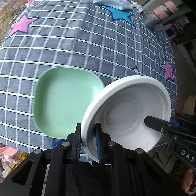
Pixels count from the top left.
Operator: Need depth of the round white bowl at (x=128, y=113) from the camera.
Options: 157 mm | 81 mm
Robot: 157 mm
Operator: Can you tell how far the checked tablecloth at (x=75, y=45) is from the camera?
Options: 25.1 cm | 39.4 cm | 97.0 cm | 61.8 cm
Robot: 25.1 cm
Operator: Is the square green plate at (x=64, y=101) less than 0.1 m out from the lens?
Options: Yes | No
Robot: No
